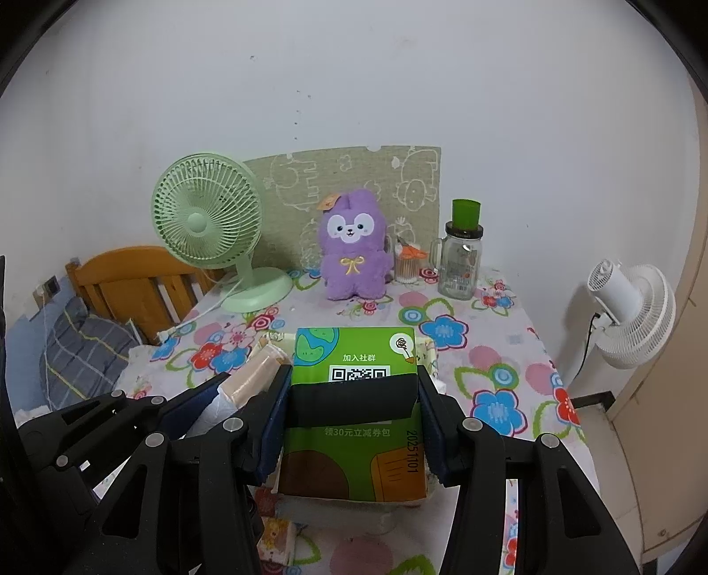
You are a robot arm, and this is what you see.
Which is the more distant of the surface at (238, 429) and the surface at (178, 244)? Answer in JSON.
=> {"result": "surface at (178, 244)"}
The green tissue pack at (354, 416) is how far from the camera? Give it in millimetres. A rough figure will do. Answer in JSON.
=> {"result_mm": 91}
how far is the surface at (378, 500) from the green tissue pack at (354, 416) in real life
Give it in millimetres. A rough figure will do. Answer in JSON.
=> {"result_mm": 32}
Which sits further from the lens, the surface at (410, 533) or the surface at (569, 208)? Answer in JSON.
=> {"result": "surface at (569, 208)"}
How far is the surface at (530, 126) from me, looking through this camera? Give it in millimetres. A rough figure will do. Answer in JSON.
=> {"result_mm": 405}
